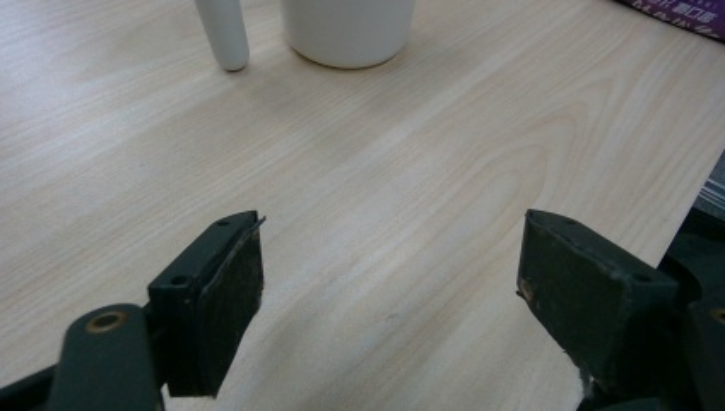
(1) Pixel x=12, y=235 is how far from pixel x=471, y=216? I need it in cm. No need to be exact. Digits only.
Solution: 17
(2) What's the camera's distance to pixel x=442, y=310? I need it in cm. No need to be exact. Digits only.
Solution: 13
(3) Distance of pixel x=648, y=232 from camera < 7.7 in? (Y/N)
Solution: Y
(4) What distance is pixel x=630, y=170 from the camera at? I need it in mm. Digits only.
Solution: 172
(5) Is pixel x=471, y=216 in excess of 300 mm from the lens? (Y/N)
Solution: N
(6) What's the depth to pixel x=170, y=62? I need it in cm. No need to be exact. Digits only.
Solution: 19
